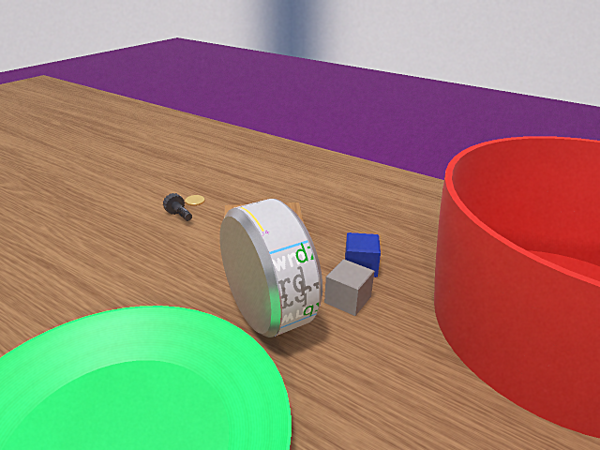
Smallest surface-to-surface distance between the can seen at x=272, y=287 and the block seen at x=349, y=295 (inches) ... 0.9
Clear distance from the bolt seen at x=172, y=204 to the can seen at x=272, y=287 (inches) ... 3.9
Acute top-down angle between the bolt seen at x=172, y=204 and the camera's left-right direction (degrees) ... 52
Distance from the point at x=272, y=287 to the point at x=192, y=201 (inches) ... 8.9
